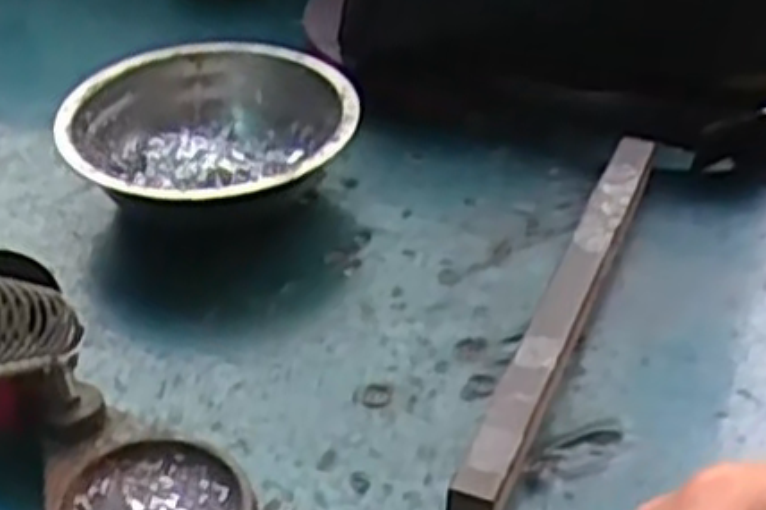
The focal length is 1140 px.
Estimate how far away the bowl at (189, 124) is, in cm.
50.3
